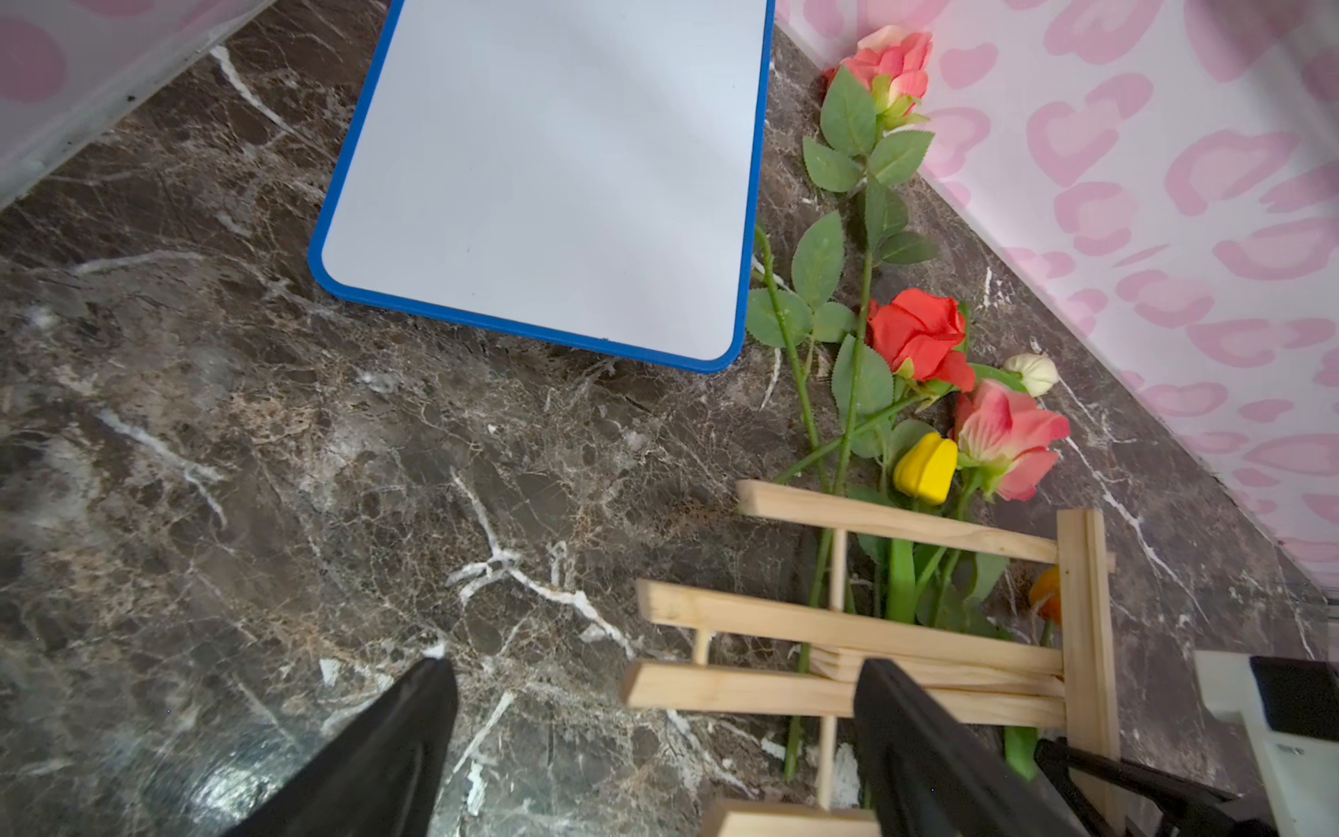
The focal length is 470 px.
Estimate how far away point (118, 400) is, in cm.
18.7
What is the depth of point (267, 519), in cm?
19.9
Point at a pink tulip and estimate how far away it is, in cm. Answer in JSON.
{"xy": [1006, 431], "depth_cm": 32.7}
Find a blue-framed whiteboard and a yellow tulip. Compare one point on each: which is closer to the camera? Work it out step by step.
Blue-framed whiteboard: at (541, 201), depth ≈ 24.0 cm
Yellow tulip: at (923, 475), depth ≈ 30.4 cm
Depths: 24.0 < 30.4
Answer: blue-framed whiteboard
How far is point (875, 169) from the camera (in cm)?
35.2
